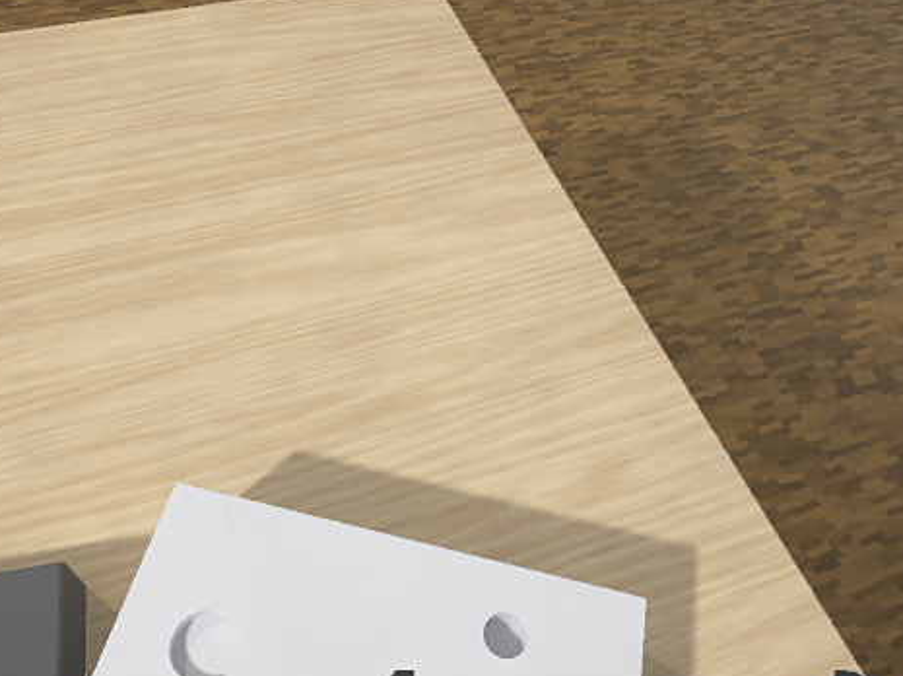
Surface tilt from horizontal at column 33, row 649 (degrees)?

0°

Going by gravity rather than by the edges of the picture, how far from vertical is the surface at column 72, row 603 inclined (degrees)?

0°

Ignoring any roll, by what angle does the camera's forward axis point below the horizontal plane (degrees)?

55°

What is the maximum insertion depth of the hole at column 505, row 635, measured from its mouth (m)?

0.013 meters

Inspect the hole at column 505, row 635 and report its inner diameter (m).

0.016 meters

